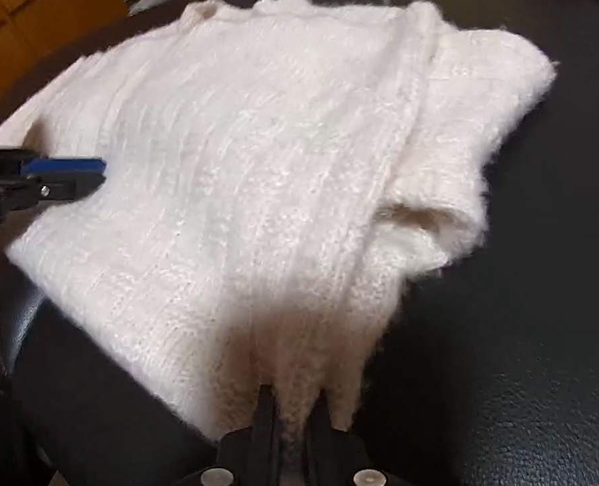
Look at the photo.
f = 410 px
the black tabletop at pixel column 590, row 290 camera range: 12.6 centimetres
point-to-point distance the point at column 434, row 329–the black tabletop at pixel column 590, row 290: 6.5 centimetres
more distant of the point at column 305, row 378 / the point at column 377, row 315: The point at column 377, row 315
